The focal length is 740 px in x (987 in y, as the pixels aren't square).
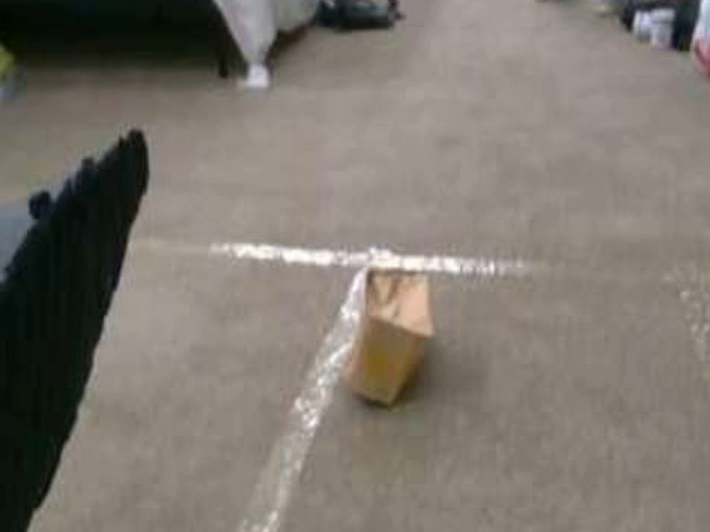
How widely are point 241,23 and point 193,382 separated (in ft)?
4.467

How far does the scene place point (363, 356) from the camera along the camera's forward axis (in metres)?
0.928

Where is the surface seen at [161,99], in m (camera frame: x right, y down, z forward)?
(-0.552, -0.361, 2.095)

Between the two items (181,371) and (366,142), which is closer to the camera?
(181,371)

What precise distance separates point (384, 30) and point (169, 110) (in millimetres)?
1019

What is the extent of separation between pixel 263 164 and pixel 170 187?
8.11 inches

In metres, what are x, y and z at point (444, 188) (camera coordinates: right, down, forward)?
(0.182, -0.121, 1.480)

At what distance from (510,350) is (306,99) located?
117.2 cm

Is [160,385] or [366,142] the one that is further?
[366,142]

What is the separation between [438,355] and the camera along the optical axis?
1.016 metres

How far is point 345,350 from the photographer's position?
1.037 metres

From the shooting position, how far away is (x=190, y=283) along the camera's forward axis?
4.013 ft

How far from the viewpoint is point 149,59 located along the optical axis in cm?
250.2

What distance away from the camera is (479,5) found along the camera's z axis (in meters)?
3.058

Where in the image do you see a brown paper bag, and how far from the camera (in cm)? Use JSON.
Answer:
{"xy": [390, 335], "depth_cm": 92.1}

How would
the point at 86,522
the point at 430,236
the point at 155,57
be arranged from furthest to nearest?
the point at 155,57 > the point at 430,236 > the point at 86,522

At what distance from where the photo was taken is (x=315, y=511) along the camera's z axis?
0.800 meters

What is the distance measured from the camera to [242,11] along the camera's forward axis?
217.5 cm
